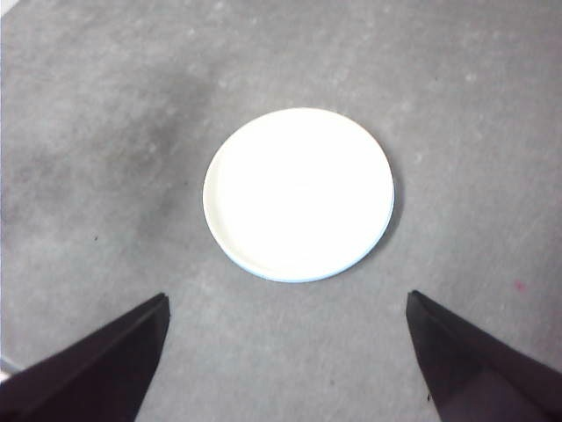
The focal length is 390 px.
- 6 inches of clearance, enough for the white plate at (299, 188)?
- no
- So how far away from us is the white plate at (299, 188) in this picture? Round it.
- 45 centimeters
